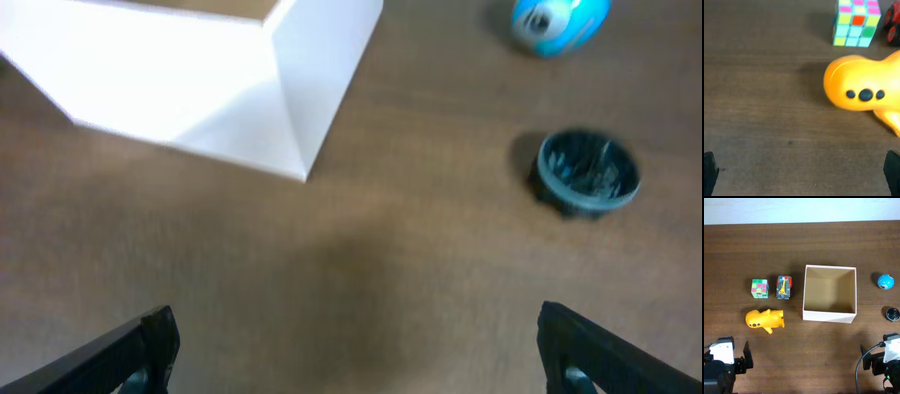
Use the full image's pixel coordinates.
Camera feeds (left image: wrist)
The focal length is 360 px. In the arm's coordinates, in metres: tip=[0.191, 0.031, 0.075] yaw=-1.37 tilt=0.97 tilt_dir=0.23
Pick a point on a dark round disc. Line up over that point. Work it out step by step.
Dark round disc: at (588, 173)
Where the gripper would land: (355, 362)
Gap right in the picture ~ 0.127 m
Gap up in the picture ~ 0.091 m
Picture right, in the arm's axes = (cos(yaw), sin(yaw)) = (cos(-1.37), sin(-1.37)) = (0.199, -0.980)
Picture up, in the arm's axes = (-sin(yaw), cos(yaw)) = (0.980, 0.199)
Move = gap right * picture right + gap up * picture up = 0.127 * (0.199, -0.980) + 0.091 * (0.980, 0.199) = (0.114, -0.106) m
Target = tip + move = (0.191, 0.031) + (0.114, -0.106) = (0.305, -0.075) m
Length of the move = sqrt(0.114**2 + (-0.106)**2) = 0.156 m
Lined up before the move (within 0.02 m)? 0.156 >= 0.02, so no
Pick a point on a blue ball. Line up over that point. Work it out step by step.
Blue ball: at (559, 22)
Where the gripper would land: (355, 362)
Gap right in the picture ~ 0.137 m
Gap up in the picture ~ 0.200 m
Picture right, in the arm's axes = (cos(yaw), sin(yaw)) = (cos(-1.37), sin(-1.37)) = (0.199, -0.980)
Picture up, in the arm's axes = (-sin(yaw), cos(yaw)) = (0.980, 0.199)
Move = gap right * picture right + gap up * picture up = 0.137 * (0.199, -0.980) + 0.200 * (0.980, 0.199) = (0.223, -0.094) m
Target = tip + move = (0.191, 0.031) + (0.223, -0.094) = (0.414, -0.063) m
Length of the move = sqrt(0.223**2 + (-0.094)**2) = 0.242 m
Lined up before the move (within 0.02 m)? 0.242 >= 0.02, so no
